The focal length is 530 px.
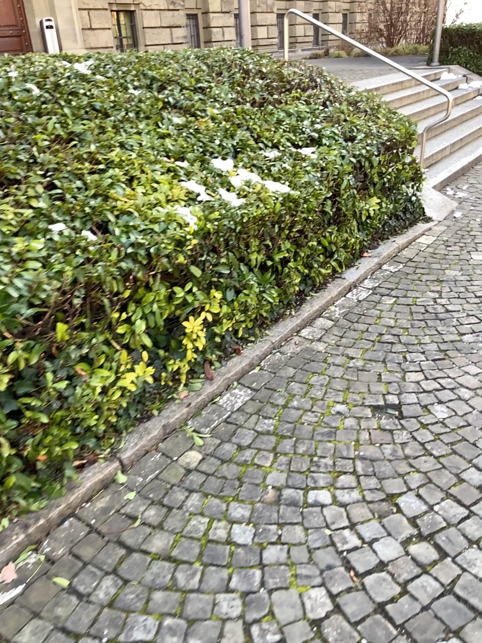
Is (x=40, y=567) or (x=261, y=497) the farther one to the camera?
(x=261, y=497)

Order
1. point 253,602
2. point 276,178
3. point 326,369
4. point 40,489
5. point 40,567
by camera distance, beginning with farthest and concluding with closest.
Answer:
point 276,178, point 326,369, point 40,489, point 40,567, point 253,602

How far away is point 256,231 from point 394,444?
4.56ft

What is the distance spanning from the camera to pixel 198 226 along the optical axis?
261cm

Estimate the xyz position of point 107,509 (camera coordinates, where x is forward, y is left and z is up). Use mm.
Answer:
(2018, 502, -743)

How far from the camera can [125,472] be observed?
2180 mm

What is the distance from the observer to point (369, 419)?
2.43m

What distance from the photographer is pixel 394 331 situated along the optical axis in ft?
10.4

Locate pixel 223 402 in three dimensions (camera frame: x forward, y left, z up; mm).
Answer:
(2605, 81, -429)

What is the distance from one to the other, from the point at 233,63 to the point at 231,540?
3914mm

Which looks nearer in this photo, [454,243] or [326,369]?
[326,369]

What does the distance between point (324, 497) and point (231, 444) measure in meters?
0.49

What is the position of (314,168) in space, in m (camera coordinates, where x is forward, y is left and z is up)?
(3.52, -0.49, 0.97)

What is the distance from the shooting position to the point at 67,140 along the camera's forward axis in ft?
8.60

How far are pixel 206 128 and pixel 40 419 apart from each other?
2.11m

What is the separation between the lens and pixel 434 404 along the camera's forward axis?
2.47 m

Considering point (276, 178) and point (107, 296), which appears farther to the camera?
point (276, 178)

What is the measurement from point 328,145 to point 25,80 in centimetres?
201

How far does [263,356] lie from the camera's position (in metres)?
2.95

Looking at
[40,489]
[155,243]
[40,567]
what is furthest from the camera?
[155,243]

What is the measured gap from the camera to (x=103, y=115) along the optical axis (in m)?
2.92

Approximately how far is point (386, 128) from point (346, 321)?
6.77ft

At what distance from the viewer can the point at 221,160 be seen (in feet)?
10.2
